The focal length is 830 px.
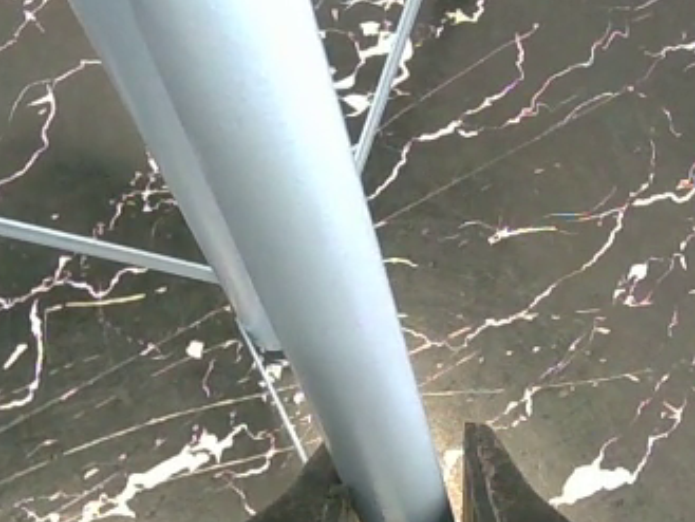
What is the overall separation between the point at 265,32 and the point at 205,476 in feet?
0.828

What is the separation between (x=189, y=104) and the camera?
0.232 ft

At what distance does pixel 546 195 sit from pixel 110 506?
20.2cm

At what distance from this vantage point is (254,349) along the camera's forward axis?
31.1 centimetres

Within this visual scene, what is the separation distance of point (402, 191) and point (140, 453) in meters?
0.140

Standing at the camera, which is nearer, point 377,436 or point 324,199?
point 324,199

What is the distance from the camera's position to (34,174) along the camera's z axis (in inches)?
13.13

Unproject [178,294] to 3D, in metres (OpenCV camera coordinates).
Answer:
(-0.063, 0.013, 0.318)

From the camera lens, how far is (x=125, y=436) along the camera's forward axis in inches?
11.89

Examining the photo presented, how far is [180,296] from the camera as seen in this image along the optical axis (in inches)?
12.51

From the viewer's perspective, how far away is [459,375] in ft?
1.010

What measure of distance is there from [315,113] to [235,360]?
9.66 inches

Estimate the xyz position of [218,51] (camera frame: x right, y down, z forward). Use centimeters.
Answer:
(-1.0, -1.6, 6.8)

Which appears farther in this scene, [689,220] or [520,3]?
[520,3]

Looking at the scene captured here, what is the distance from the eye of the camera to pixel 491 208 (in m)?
0.329

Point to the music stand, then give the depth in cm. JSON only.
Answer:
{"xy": [275, 140], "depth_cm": 7.3}

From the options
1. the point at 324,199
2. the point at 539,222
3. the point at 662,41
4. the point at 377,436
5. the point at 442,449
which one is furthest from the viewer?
the point at 662,41

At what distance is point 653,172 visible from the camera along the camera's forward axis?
1.094 feet
